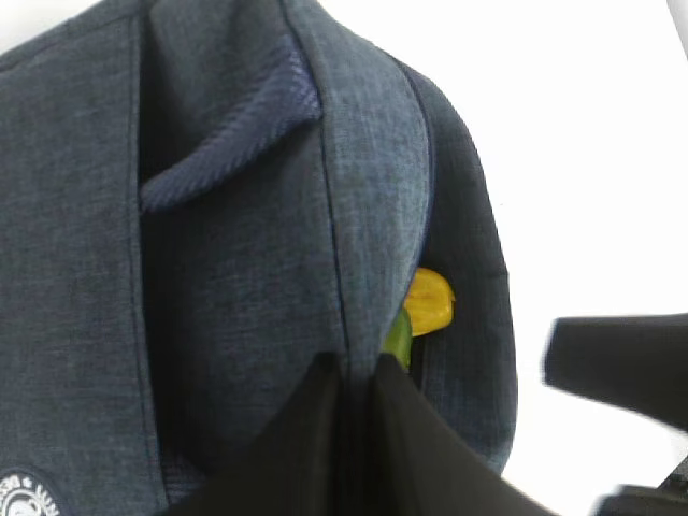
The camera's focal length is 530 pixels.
Which one is deeper in the image, the point at 130,360 or the point at 332,401?
the point at 130,360
depth from camera for the point at 576,420
Answer in centimetres.
42.5 centimeters
i need the depth for the point at 290,319
Answer in centimetres.
11.9 centimeters
Between the point at 417,417 and the point at 170,386, which is further from where the shot was taken?
the point at 170,386
